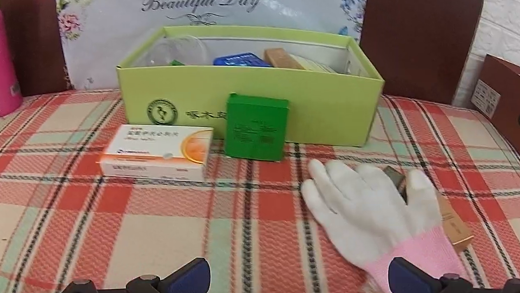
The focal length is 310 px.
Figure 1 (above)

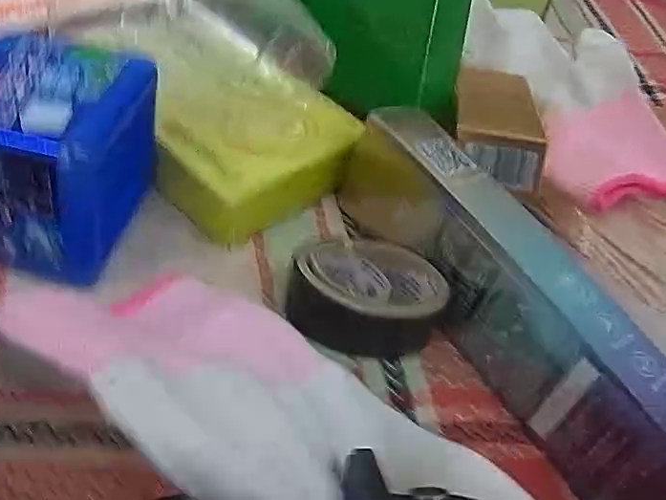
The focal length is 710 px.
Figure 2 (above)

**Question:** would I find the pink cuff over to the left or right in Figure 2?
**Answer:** Left.

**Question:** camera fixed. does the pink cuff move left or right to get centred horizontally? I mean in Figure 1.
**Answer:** Left.

